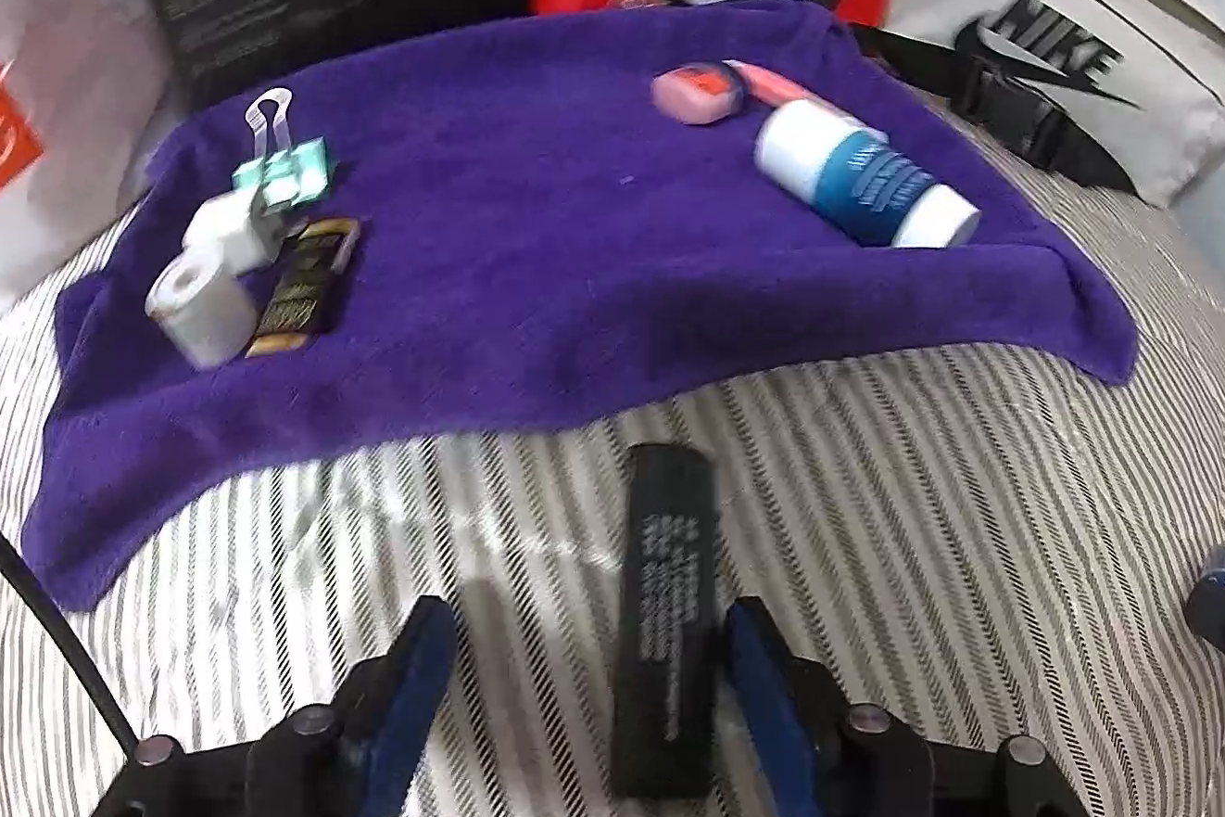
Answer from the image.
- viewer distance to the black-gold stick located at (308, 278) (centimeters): 16
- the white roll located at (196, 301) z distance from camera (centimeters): 14
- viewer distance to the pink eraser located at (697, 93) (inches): 8
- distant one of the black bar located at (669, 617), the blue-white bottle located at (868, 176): blue-white bottle
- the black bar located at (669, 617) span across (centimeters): 2
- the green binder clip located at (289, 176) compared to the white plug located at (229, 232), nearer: white plug
